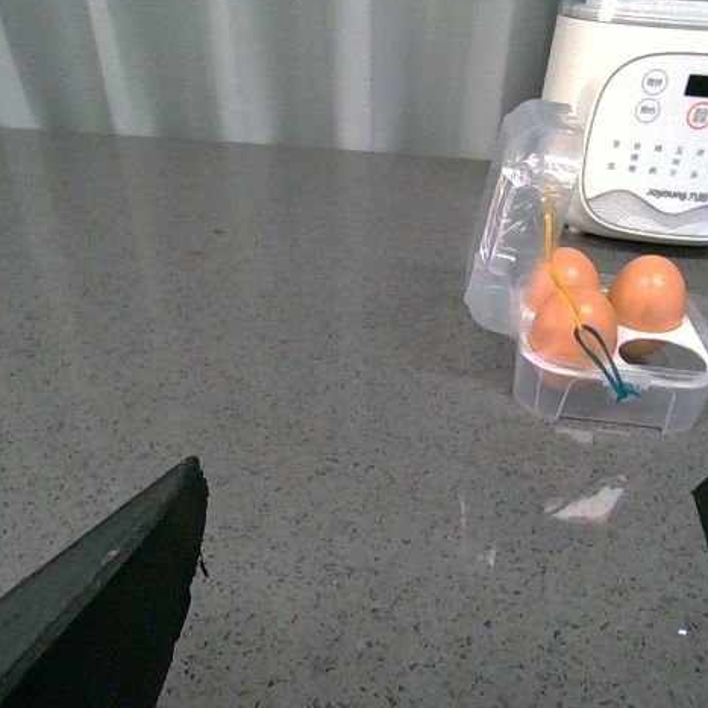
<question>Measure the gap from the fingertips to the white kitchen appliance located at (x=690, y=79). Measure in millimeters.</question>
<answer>436 mm</answer>
